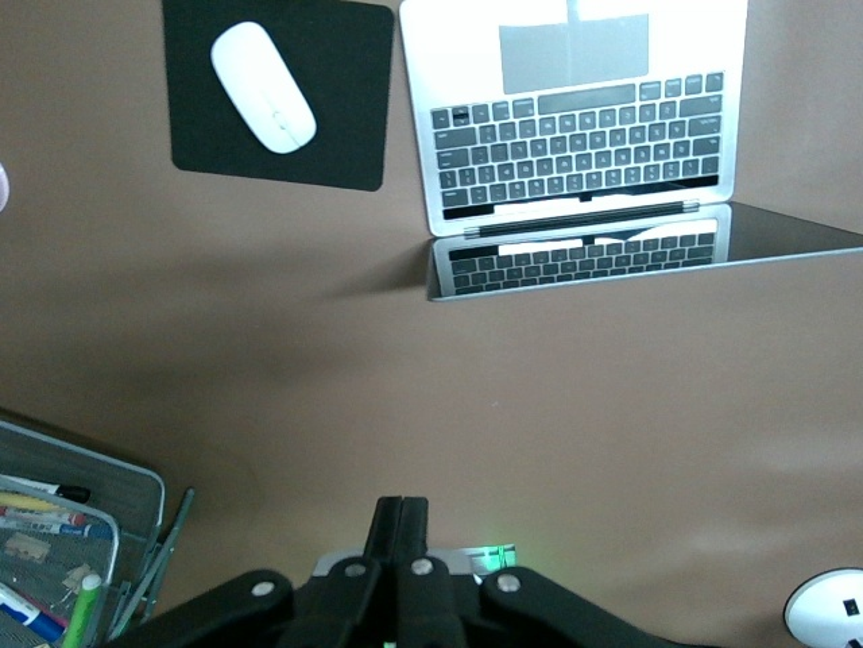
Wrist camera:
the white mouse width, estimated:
2.3 in
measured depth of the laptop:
19.2 in
